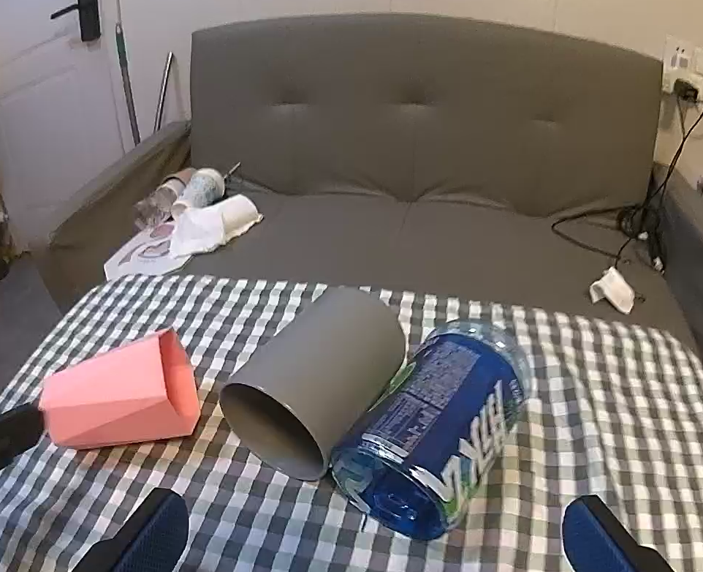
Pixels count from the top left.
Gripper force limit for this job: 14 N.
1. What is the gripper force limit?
The gripper force limit is 14 N.
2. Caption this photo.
Three containers lie on their sides on a checkered cloth in front of a sofa.
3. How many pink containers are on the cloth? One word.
One
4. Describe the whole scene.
A checkered cloth covers a surface holding a pink cup-like container, a grey cylinder and a clear container with a blue label, all on their sides. Behind it is a sofa with crumpled white items on the left and dark cables on the right. Part of a white door shows at the upper left.
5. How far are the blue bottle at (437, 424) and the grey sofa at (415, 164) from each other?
Best guess: 902 mm.
